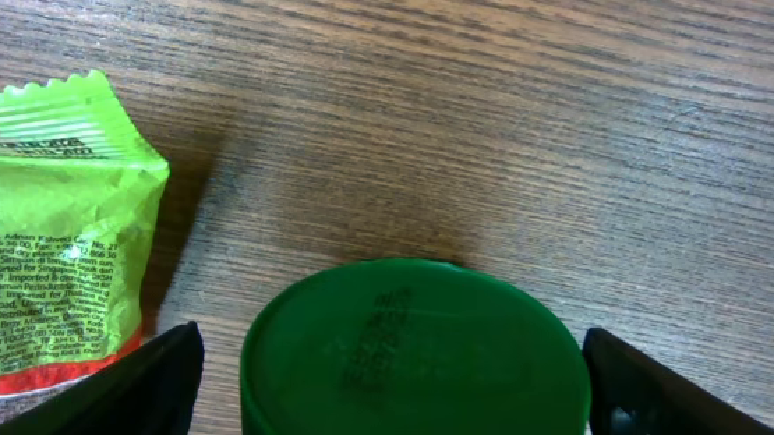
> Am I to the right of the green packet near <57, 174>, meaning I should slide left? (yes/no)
Yes.
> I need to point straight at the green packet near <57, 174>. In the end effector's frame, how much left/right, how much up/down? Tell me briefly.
Go 0.064 metres to the left and 0.037 metres up.
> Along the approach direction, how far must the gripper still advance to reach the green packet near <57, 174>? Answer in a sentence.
The gripper's remaining advance to be level with the green packet near <57, 174> is 0.007 metres.
